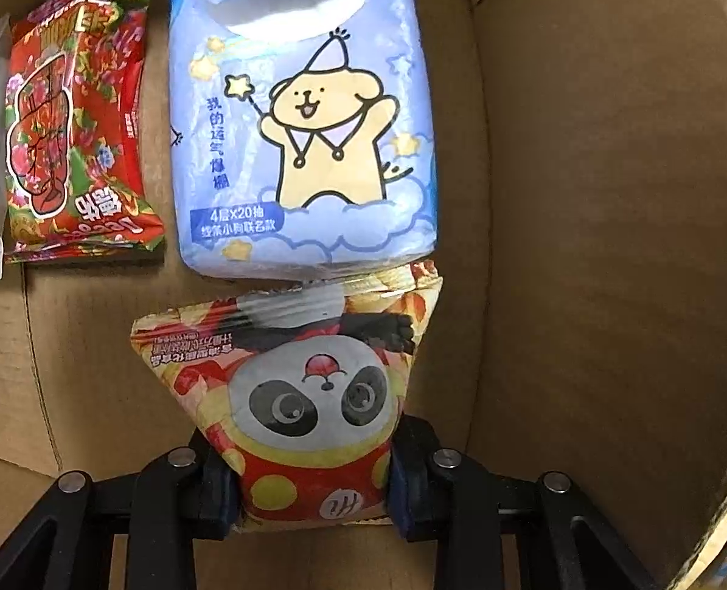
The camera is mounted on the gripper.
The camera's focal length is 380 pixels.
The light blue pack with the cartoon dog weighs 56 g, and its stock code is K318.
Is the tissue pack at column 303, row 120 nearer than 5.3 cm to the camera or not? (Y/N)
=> N
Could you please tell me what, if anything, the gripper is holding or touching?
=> The gripper's fingers are on either side of a snack packet with a panda on it, and appear to be gripping it.
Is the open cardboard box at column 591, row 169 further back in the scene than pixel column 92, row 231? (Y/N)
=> N
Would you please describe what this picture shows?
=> A black two-fingered gripper is at a panda-printed packet inside a cardboard box, with a light blue pack showing a cartoon dog and a red floral packet nearby.
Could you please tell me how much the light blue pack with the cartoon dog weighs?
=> The light blue pack weighs 56 g.
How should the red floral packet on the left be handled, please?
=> Pick it up gently by its sides, without squeezing hard, so the wrapper and contents aren't damaged.
